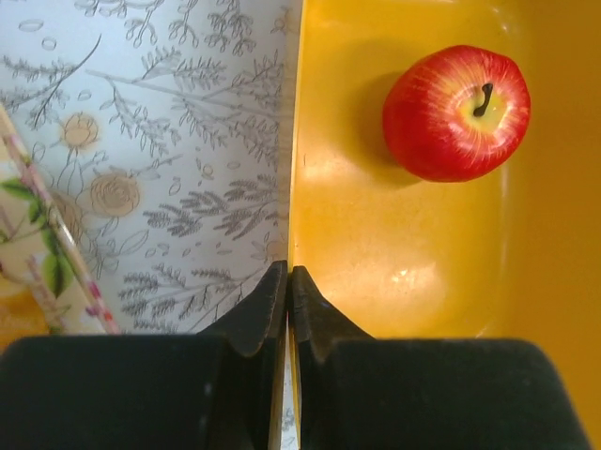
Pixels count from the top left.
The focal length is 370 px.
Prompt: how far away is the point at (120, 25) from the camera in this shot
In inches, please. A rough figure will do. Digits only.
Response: 8

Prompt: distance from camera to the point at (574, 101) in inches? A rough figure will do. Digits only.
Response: 9

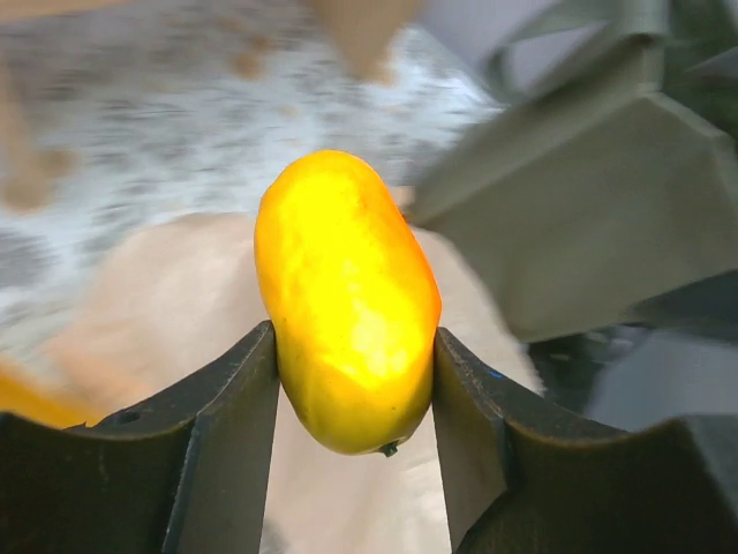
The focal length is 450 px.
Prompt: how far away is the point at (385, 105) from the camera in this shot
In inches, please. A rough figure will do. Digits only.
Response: 23

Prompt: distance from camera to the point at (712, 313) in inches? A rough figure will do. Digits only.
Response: 7

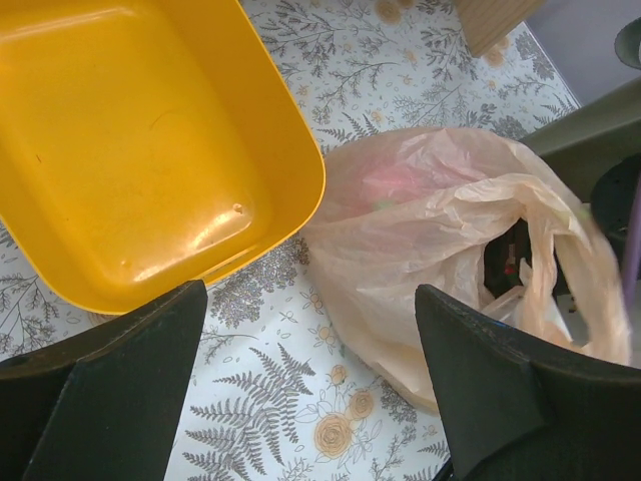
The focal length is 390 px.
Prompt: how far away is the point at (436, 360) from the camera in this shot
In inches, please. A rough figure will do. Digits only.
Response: 5

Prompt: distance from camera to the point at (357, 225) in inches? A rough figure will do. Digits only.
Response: 13

